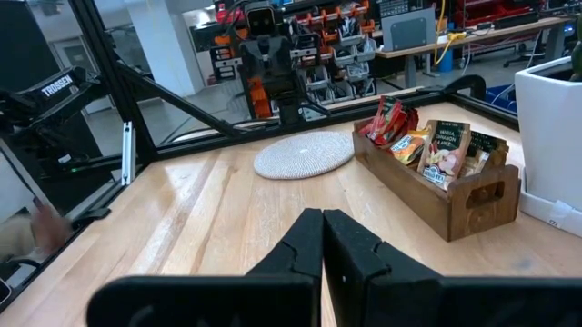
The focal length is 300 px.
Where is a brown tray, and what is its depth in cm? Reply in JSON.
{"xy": [474, 208], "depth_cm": 28.5}
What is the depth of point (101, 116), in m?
3.64
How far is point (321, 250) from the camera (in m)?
0.07
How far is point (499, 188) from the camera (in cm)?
28.2
